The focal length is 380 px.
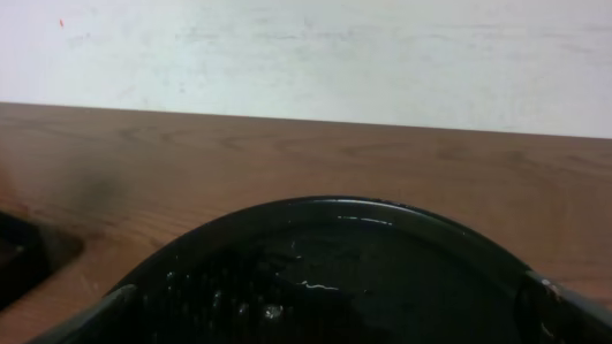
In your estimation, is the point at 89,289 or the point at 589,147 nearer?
the point at 89,289

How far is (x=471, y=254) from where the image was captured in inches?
12.91

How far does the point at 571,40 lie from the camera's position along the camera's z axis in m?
0.489

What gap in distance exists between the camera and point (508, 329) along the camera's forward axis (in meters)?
0.269

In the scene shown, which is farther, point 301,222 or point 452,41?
point 452,41

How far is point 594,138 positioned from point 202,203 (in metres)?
0.568

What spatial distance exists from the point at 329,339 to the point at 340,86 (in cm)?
43.3

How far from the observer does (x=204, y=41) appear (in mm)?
643

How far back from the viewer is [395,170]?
490 millimetres

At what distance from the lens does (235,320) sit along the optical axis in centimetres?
29.2

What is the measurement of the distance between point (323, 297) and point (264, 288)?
0.051m

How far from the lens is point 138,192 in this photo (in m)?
0.481

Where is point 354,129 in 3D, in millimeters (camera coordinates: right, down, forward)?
(80, -70, 613)

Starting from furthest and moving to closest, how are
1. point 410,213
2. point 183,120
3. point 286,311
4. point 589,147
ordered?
point 183,120, point 589,147, point 410,213, point 286,311

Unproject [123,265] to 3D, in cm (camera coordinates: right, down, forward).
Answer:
(-17.5, 9.0, 36.4)

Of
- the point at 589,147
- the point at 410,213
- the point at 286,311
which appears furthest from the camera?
the point at 589,147

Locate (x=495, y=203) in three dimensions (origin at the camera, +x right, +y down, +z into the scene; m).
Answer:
(0.214, 0.035, 0.415)

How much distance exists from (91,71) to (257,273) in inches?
24.68

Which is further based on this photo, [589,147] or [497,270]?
[589,147]

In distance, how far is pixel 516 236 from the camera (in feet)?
1.195

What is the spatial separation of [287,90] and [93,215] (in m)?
0.350

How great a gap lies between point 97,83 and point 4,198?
343 mm

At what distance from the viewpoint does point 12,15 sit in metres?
0.737
